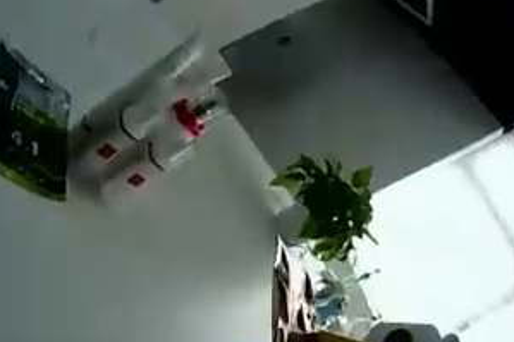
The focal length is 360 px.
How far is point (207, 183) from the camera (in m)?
0.734
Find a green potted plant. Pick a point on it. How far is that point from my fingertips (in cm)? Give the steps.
Where the fingertips would meet: pixel (269, 327), depth: about 12.4 cm
Green potted plant: pixel (334, 198), depth: about 118.4 cm
Ahead = object depth - fingertip depth = 118.4 - 12.4 = 106.0 cm
Right of the fingertips: about 19.1 cm
Down from the fingertips: about -1.2 cm
Total distance = sqrt(ahead^2 + right^2 + down^2) = sqrt(106.0^2 + 19.1^2 + (-1.2)^2) = 107.7 cm
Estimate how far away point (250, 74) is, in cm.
343.6
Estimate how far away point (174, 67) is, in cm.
31.6
